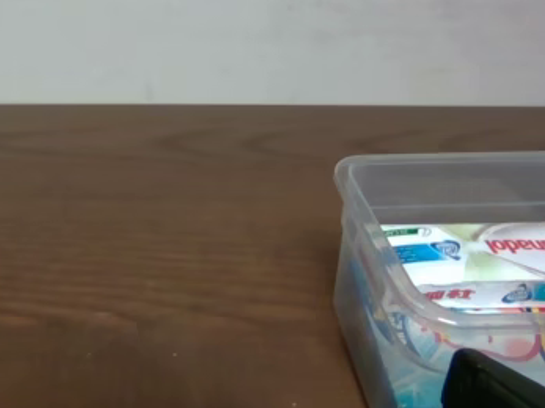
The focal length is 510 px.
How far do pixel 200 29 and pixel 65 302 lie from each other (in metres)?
0.346

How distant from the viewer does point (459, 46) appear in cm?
59.8

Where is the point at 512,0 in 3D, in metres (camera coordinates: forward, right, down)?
(0.578, 0.249, -0.215)

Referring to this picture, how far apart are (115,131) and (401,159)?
329mm

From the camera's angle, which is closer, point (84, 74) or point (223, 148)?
point (223, 148)

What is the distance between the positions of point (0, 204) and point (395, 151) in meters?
0.374

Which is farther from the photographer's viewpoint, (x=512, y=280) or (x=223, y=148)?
(x=223, y=148)

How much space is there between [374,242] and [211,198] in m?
0.221

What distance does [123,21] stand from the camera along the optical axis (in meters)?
0.528

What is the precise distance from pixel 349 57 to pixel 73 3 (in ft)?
1.007

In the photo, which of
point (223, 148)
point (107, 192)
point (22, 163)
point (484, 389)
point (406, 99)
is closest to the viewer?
point (484, 389)

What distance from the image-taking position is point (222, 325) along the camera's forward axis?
31.5cm

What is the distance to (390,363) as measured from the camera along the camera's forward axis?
0.244 metres

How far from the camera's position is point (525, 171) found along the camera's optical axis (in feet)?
1.069

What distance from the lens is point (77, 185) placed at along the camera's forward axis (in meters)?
0.430

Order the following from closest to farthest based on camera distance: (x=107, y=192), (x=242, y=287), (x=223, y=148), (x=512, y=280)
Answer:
(x=512, y=280), (x=242, y=287), (x=107, y=192), (x=223, y=148)

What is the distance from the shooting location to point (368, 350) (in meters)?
0.269

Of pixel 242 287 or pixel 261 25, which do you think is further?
pixel 261 25

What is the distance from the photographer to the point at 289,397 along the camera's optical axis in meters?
0.278

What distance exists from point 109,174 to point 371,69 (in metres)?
0.322

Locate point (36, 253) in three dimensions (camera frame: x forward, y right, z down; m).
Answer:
(0.351, -0.171, 0.036)

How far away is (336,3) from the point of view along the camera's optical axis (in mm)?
552

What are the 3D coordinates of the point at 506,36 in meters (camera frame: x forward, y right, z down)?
(0.600, 0.252, -0.183)
